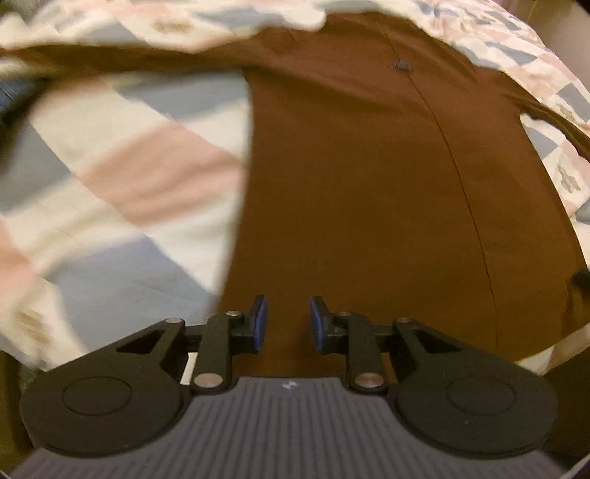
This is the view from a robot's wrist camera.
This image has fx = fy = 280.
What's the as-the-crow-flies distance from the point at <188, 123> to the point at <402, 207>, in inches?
Around 9.3 inches
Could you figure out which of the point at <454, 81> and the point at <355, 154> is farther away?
The point at <454, 81>
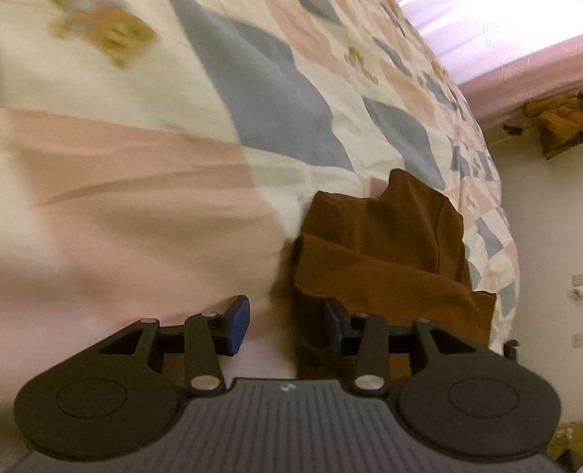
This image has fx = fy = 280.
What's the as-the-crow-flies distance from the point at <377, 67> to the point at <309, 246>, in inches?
Around 14.3 inches
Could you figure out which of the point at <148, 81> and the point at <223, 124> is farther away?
The point at <223, 124>
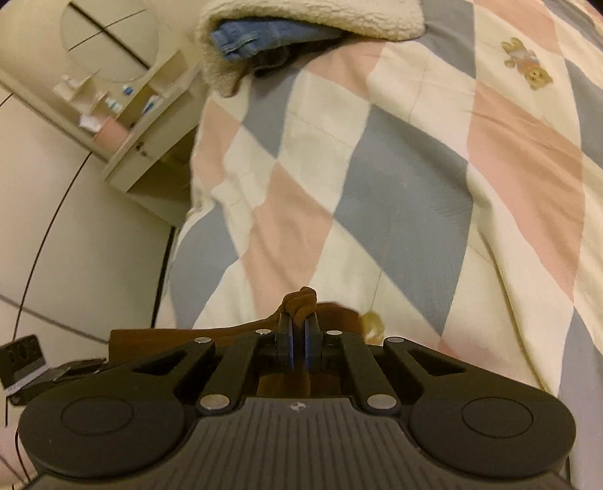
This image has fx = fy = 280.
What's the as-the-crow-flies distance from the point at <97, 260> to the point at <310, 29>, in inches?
Around 47.1 inches
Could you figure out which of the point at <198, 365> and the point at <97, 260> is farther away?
The point at <97, 260>
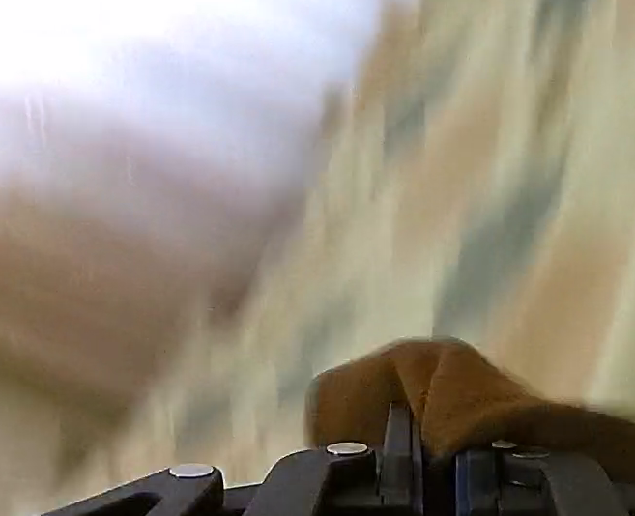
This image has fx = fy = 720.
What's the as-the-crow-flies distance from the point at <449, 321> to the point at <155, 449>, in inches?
Around 25.0 inches
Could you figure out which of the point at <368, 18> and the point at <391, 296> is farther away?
The point at <368, 18>
